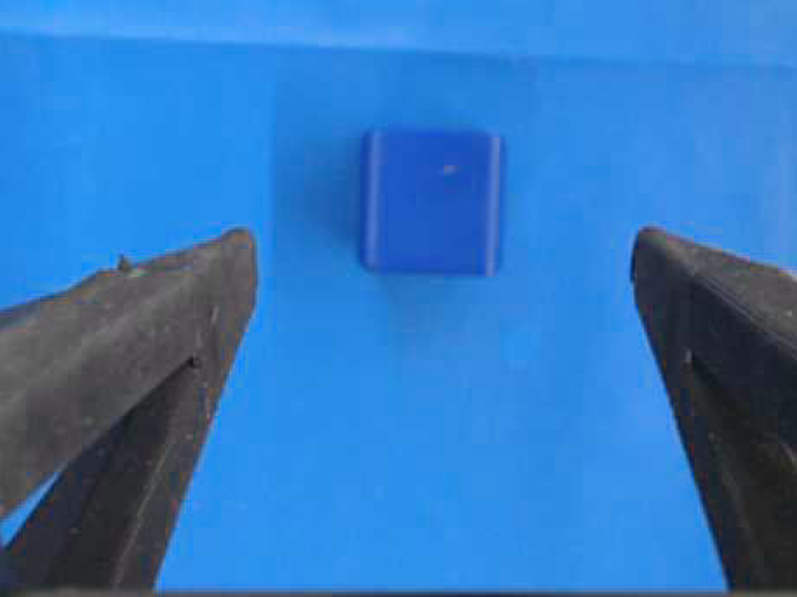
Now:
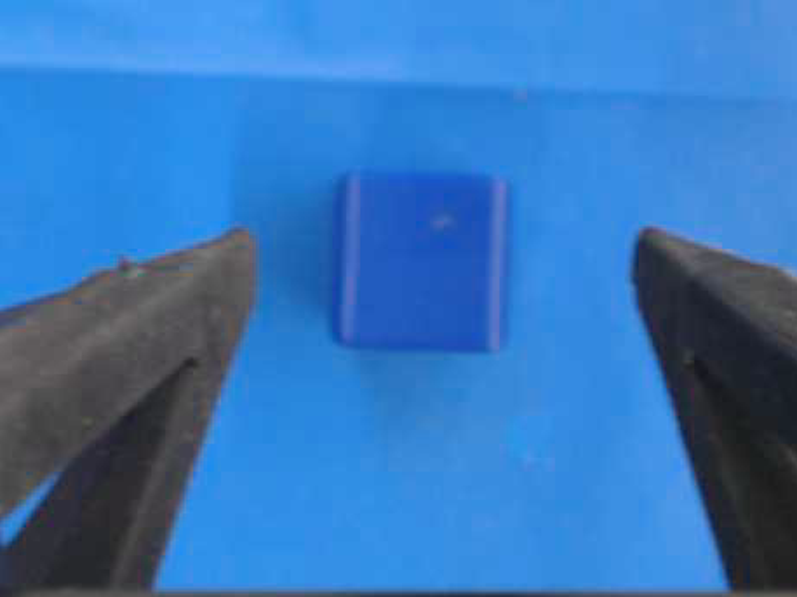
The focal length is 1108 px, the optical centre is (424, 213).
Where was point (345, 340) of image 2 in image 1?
[368, 266]
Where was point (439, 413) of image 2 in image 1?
[443, 331]
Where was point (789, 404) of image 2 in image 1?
on the gripper
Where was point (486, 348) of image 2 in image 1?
[485, 277]
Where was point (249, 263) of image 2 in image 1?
moved
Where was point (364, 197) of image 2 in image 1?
[383, 150]
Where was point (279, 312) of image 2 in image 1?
[308, 245]
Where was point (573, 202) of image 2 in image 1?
[558, 154]
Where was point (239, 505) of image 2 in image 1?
[275, 407]
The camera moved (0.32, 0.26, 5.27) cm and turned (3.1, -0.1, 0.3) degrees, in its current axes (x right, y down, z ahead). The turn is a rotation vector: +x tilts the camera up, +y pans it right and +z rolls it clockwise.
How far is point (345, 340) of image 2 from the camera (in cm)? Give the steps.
Match in image 1: (368, 266)
Lens distortion: small
With the camera's turn undone = (368, 266) rotated by (-3.1, 0.1, -0.3) degrees = (370, 327)
Shift in x = 370 - 345 = 25 px
Pixels from centre = 370 - 424 = -54 px
Depth = (focal length * move right - pixels from centre * move ahead) / shift = (1108 * 0.32 - (-54) * 5.27) / 25 = (354.56 - (-284.58)) / 25 = 639.14 / 25 = 25.6 cm
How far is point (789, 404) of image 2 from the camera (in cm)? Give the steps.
Match in image 1: it moves with the camera, so can't triangulate
Estimated depth ≈ 10.9 cm
